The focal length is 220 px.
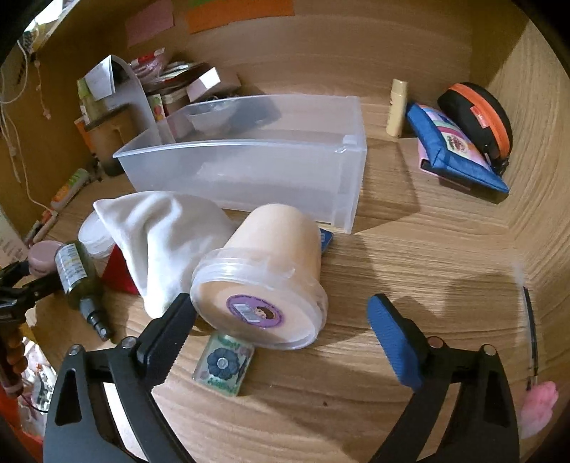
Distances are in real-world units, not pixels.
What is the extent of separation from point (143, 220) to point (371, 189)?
212 millimetres

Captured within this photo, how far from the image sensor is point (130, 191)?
265 millimetres

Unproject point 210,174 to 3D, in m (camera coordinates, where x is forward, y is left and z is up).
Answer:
(0.181, 0.062, 0.054)

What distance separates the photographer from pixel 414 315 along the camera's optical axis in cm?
12.5

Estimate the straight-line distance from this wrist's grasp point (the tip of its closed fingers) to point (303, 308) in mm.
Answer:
43

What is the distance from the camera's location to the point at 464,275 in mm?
138

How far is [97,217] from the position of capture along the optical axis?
18.3 cm

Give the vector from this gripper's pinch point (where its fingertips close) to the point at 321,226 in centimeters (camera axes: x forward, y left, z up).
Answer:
(5.7, -3.3, 4.5)

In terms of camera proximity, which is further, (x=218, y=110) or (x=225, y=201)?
(x=218, y=110)

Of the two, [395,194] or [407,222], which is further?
[395,194]

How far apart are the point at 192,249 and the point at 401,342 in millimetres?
118

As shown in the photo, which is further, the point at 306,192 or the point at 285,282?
the point at 306,192

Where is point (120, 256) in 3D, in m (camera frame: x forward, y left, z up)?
(0.162, 0.147, -0.018)

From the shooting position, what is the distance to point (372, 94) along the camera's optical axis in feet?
0.988

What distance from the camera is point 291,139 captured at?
0.962ft

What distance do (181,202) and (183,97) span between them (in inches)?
12.12

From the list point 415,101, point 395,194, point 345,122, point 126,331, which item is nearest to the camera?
point 126,331

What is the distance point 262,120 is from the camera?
11.04 inches

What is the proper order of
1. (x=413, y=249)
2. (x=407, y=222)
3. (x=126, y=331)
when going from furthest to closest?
(x=407, y=222), (x=413, y=249), (x=126, y=331)

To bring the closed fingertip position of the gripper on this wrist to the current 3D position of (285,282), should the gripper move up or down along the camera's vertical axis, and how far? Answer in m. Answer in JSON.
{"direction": "up", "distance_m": 0.019}

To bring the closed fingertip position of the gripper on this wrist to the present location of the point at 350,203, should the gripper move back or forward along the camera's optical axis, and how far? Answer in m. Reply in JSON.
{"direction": "forward", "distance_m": 0.029}

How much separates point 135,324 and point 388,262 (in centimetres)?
20.4

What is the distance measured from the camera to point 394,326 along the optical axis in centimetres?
7.7

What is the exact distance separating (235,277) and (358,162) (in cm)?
10.3

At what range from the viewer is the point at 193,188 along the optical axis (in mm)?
203

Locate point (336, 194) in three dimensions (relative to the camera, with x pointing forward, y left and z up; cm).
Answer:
(15.8, -4.1, 3.1)
